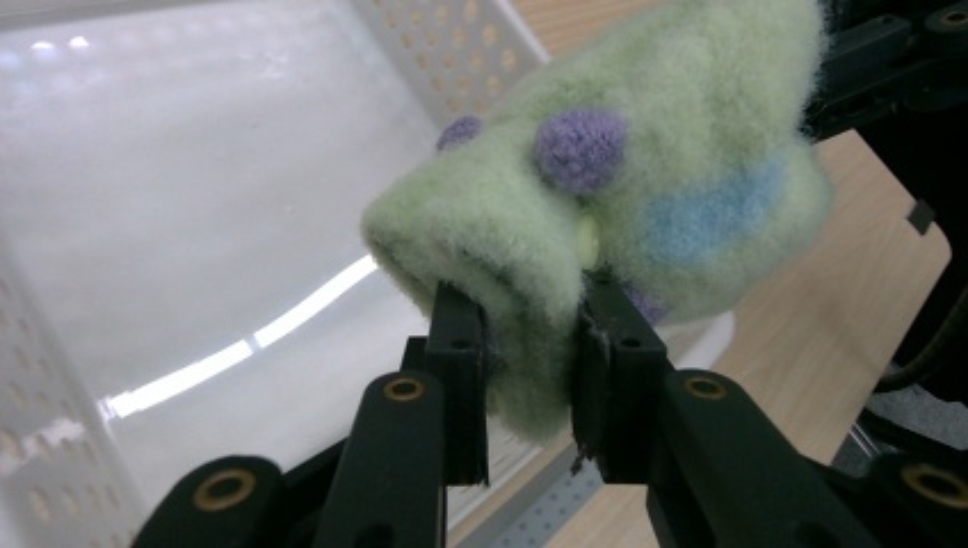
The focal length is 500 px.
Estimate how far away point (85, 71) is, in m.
0.214
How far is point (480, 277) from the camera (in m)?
0.087
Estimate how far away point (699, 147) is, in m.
0.088
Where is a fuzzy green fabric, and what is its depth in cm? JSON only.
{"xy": [711, 206], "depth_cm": 9.0}
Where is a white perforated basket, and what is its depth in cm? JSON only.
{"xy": [213, 122], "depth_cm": 22.8}
